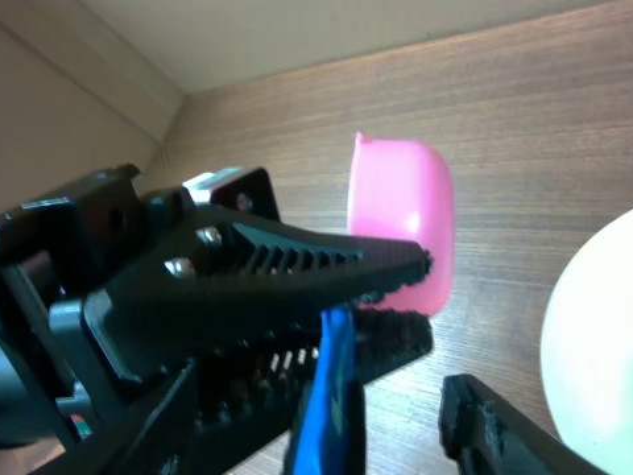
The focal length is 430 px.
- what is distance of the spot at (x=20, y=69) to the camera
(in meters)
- Its depth is about 0.606 meters.
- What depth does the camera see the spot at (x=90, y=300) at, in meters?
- It's about 0.097 meters away.
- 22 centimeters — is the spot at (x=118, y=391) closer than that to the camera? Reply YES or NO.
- YES
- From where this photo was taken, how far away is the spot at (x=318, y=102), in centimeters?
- Depth: 56.1 centimeters.
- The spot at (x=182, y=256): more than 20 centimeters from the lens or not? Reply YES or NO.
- NO
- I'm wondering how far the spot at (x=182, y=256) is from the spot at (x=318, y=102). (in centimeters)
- They're about 48.5 centimeters apart.
